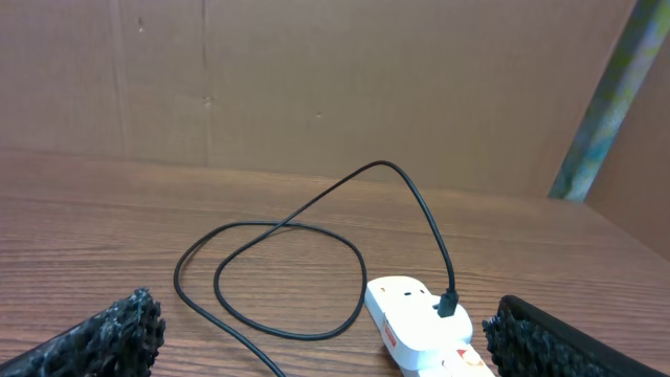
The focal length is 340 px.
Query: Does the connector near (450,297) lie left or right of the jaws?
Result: Right, I think.
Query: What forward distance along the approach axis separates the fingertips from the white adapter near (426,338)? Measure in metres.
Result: Still 0.114 m.
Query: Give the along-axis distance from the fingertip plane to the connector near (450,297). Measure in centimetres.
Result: 13.2 cm along the approach axis.
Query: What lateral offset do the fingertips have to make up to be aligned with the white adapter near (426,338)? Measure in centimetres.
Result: 7.1 cm to the right, roughly.
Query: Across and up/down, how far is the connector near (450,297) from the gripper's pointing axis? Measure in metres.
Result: The gripper should go 0.091 m to the right and 0.115 m down.
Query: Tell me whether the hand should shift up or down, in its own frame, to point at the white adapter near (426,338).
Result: Shift down.
